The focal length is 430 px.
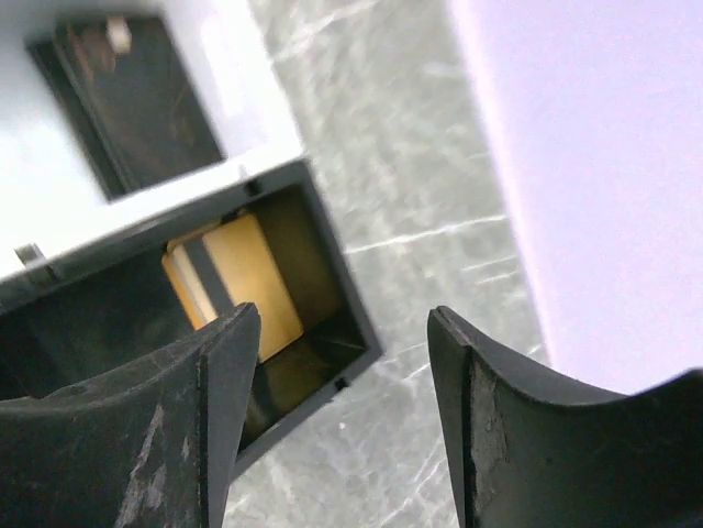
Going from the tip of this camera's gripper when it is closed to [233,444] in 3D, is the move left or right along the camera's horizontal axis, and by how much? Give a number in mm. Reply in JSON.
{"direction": "left", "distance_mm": 33}

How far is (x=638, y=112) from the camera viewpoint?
13.88 inches

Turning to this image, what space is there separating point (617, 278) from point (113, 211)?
0.440m

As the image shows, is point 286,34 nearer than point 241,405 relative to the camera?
No

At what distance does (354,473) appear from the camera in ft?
1.097

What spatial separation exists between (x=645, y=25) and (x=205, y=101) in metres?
0.328

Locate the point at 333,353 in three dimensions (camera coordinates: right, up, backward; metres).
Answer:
(-0.016, -0.056, -0.260)

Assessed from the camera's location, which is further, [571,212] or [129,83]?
[571,212]

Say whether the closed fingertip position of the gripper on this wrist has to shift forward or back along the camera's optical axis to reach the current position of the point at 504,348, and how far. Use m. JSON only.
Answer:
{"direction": "back", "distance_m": 0.048}

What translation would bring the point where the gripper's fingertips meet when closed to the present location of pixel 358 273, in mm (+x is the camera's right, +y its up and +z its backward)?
(2, 7, -189)

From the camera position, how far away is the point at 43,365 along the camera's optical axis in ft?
0.697

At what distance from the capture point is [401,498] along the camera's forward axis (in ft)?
1.200

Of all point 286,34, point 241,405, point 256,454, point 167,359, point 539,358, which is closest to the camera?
point 167,359

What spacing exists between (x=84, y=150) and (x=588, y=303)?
1.539 feet

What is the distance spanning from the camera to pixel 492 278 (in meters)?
0.447

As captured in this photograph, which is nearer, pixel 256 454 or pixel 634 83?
pixel 256 454

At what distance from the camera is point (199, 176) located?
0.607 ft

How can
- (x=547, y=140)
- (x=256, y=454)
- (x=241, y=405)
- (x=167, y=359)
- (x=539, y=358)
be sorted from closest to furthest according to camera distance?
(x=167, y=359) → (x=241, y=405) → (x=256, y=454) → (x=547, y=140) → (x=539, y=358)

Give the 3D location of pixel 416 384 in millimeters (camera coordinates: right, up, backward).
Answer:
(50, -108, -377)

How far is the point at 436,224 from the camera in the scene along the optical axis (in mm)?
395

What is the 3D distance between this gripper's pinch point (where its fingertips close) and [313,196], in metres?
0.087

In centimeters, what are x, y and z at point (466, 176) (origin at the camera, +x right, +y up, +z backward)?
(10.4, 8.2, -42.2)

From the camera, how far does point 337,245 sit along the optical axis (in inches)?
8.99

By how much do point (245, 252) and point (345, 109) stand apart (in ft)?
0.464

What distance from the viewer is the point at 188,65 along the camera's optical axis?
0.238 m

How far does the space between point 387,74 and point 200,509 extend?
0.342 meters

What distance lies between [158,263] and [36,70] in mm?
110
